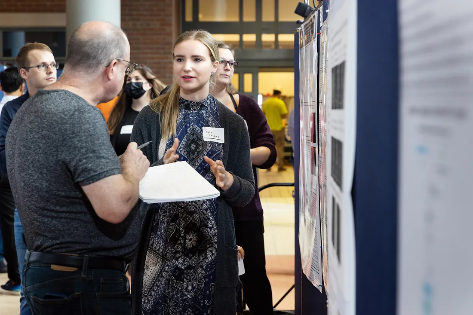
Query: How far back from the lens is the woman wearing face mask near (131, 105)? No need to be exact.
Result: 400 cm
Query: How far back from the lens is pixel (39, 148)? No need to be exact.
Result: 202 cm
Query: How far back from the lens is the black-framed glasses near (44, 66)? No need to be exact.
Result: 352 cm
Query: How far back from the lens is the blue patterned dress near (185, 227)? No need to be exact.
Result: 254 cm
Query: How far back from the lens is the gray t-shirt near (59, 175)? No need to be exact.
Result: 203 cm
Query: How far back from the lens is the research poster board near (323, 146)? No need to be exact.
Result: 220 cm
